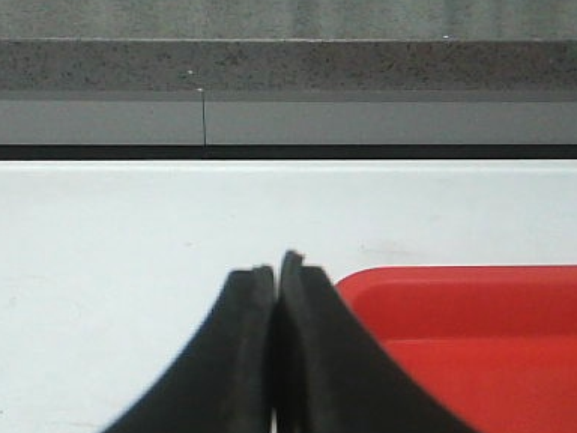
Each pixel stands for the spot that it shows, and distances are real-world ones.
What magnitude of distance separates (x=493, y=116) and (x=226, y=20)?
21.7 centimetres

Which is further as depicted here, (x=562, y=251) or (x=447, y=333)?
(x=562, y=251)

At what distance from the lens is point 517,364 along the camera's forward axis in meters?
0.375

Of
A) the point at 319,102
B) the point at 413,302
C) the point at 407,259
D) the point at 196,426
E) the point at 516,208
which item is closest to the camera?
the point at 196,426

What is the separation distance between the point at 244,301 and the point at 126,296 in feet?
1.058

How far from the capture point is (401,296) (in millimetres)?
382

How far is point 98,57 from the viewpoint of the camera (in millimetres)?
516

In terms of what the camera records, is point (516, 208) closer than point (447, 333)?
No

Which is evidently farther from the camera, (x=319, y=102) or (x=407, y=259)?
(x=319, y=102)

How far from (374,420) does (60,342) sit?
1.112 feet

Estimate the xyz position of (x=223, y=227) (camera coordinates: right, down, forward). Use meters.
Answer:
(-0.043, 0.007, 0.482)

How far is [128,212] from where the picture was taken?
0.496 m

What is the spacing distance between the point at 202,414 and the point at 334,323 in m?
0.028

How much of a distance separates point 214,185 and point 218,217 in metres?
0.044

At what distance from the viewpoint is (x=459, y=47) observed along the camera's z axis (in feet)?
1.688

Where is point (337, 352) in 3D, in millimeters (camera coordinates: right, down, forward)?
(6, 16, 92)

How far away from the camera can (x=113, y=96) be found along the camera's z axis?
54.0 centimetres

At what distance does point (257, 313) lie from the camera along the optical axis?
10.7 centimetres

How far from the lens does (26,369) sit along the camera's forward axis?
37.1 cm

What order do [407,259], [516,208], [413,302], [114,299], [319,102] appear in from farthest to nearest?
[319,102] > [516,208] > [407,259] > [114,299] > [413,302]

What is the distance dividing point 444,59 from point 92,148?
275 millimetres

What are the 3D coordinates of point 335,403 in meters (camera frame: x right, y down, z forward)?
(0.005, 0.019, 0.080)

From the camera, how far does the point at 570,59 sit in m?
0.519
